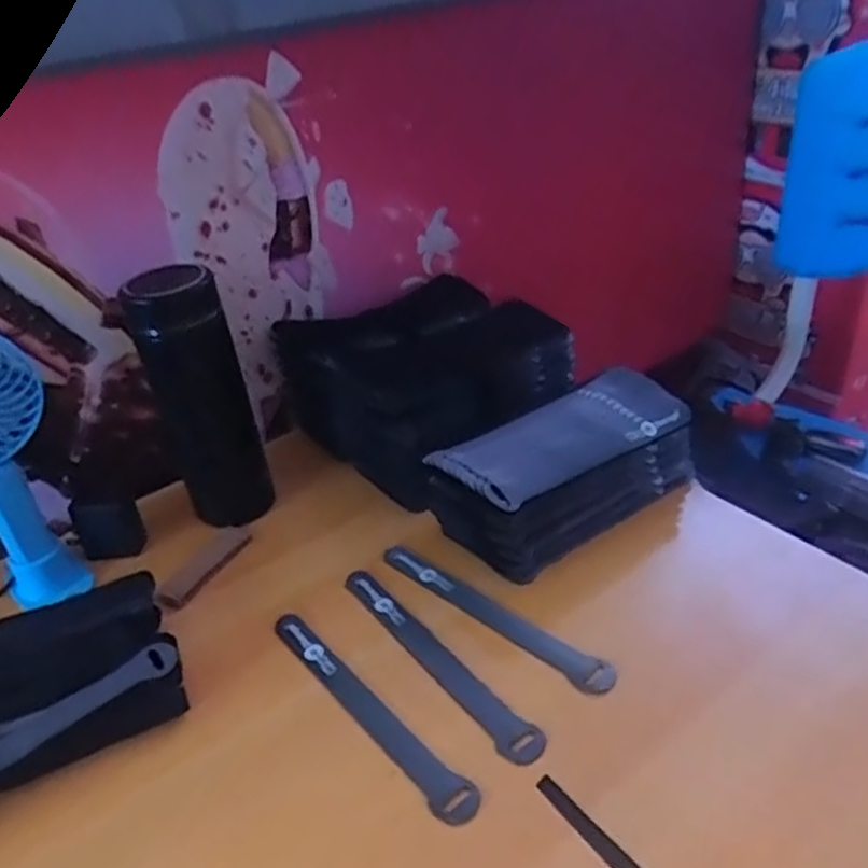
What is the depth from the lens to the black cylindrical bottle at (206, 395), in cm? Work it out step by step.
Opposite edges: (161, 266), (237, 526)
Actual size parallel to the image plane ≈ 21.8 cm
Apparent size = √((237 − 161)² + (526 − 266)²) = 271 px
Focal length ≈ 770 px
Depth = focal length × actual size / apparent size = 770 × 21.8 / 271 = 61.9 cm
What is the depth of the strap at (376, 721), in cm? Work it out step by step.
Opposite edges: (275, 626), (473, 817)
Actual size parallel to the image plane ≈ 16.8 cm
Apparent size = √((473 − 275)² + (817 − 626)²) = 275 px
Depth = focal length × actual size / apparent size = 770 × 16.8 / 275 = 47.0 cm
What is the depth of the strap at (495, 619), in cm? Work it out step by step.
Opposite edges: (384, 558), (613, 687)
Actual size parallel to the image plane ≈ 17.9 cm
Apparent size = √((613 − 384)² + (687 − 558)²) = 263 px
Depth = focal length × actual size / apparent size = 770 × 17.9 / 263 = 52.4 cm
